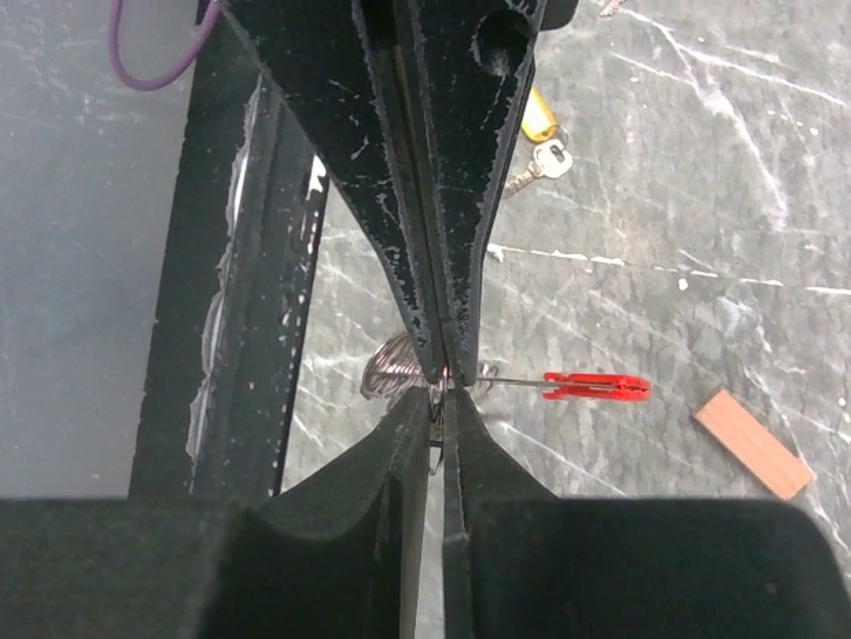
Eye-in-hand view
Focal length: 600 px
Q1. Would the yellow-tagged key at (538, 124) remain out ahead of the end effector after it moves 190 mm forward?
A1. yes

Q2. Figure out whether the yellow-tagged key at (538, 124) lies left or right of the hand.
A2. right

